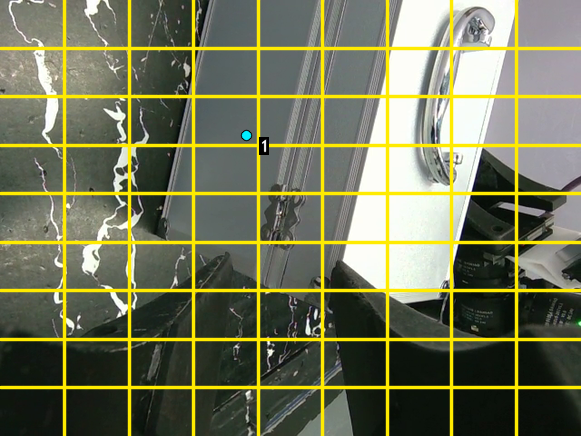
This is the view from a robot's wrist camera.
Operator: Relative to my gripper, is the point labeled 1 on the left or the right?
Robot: left
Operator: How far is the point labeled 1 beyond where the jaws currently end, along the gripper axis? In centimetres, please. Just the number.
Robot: 6.4
